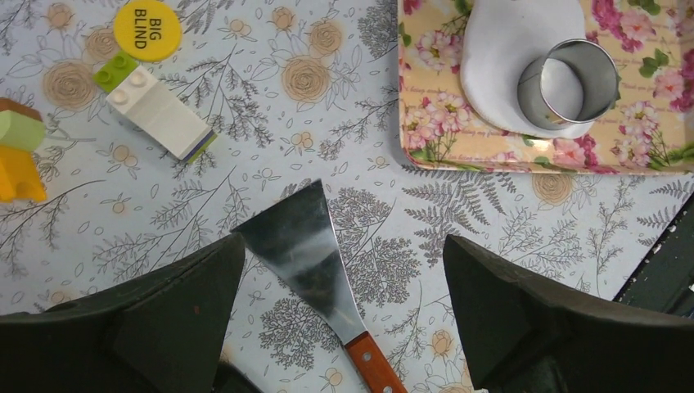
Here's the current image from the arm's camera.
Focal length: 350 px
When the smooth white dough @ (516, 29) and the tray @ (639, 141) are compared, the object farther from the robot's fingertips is the tray.
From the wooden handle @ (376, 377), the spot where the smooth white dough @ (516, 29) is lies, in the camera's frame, 12.6 cm right, 28.7 cm up and 3.4 cm forward.
